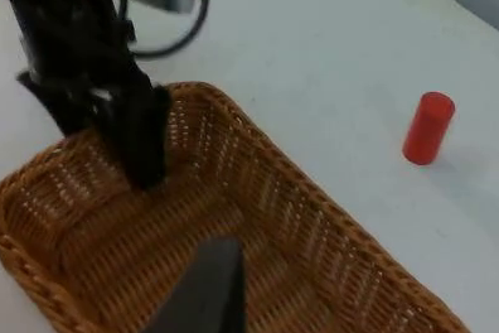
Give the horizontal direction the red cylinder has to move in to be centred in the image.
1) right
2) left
2
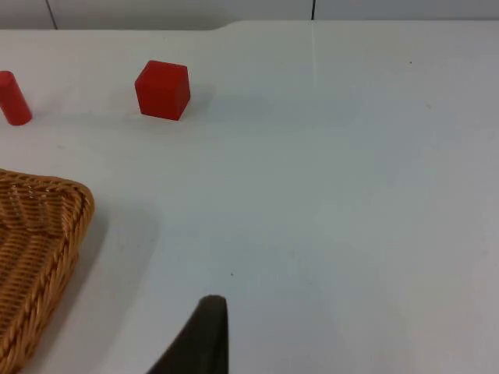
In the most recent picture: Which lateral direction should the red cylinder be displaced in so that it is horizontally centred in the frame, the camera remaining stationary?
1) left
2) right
2
